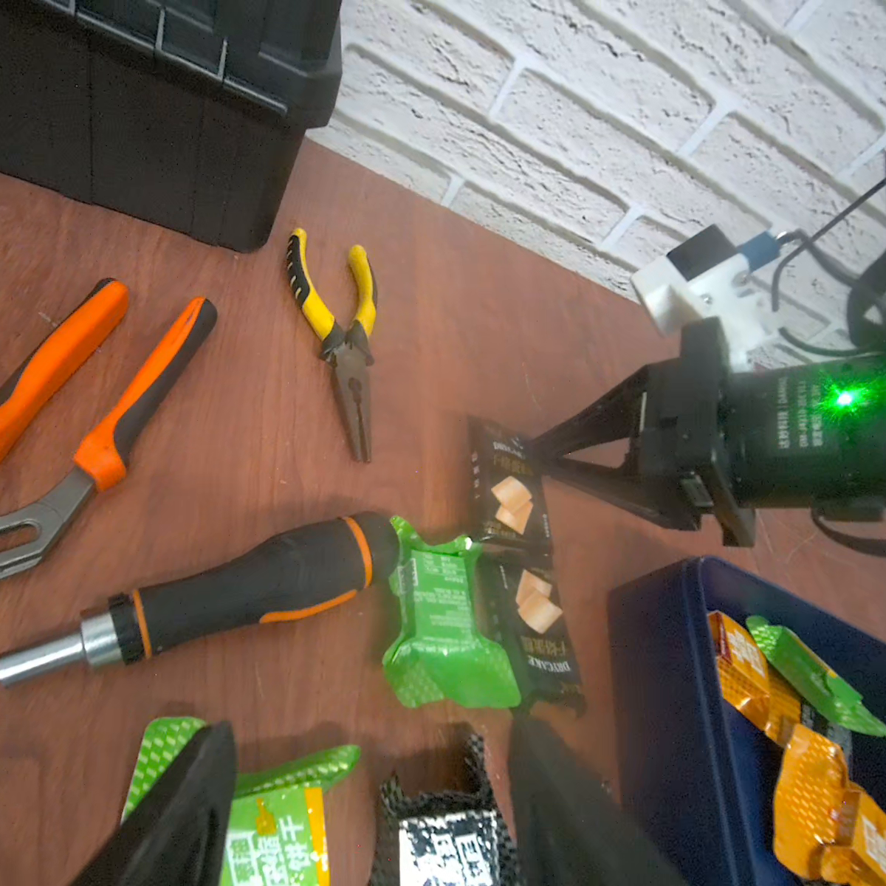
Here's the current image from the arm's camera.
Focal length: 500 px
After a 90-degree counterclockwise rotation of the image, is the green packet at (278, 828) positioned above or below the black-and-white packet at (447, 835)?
below
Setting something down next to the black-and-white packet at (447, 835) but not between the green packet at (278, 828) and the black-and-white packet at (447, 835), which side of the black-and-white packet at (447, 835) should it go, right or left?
right
